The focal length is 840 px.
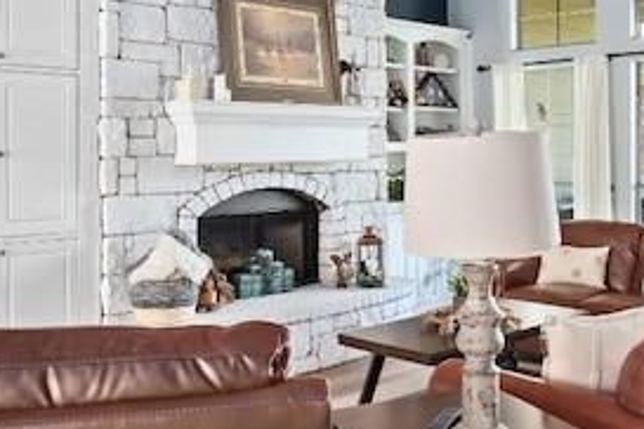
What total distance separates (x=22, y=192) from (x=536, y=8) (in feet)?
15.5

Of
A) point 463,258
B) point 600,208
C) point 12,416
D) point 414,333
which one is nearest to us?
point 12,416

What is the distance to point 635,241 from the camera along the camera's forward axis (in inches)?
218

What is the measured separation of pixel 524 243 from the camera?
6.27ft

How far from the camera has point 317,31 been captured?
575cm

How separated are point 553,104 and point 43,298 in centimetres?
453

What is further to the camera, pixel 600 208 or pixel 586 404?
pixel 600 208

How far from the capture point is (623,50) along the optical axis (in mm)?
6627

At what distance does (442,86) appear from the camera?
25.3 feet

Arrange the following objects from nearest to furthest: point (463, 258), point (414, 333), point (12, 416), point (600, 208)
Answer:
point (12, 416)
point (463, 258)
point (414, 333)
point (600, 208)

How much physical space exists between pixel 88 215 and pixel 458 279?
2.10 metres

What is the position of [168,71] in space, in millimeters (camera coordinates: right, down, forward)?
(-889, -855, 5132)

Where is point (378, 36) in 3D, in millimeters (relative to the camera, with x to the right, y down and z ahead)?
(434, -1337, 6244)

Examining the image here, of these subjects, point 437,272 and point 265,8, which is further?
point 437,272

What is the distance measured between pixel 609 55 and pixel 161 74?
373cm

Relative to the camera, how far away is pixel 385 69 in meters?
6.58

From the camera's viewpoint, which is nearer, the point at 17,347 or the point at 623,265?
the point at 17,347

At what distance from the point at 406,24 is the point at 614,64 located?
1.79m

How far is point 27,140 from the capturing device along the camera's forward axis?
4717 millimetres

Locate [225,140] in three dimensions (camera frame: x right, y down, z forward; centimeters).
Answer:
(-56, -45, 519)

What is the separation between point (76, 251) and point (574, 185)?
162 inches

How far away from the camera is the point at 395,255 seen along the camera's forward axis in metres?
6.65

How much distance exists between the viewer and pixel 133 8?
16.2 ft
